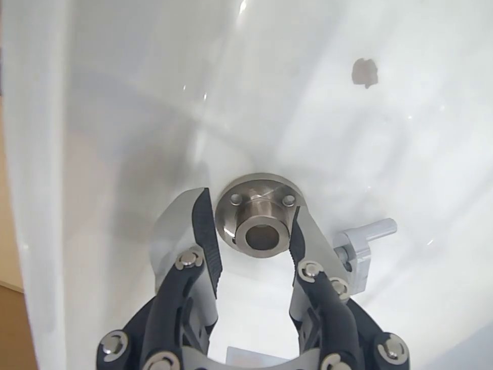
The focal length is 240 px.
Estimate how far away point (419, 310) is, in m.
0.194
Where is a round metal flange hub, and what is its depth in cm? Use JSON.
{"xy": [255, 210], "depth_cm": 12.8}
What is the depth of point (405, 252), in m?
0.161
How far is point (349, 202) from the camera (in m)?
0.141
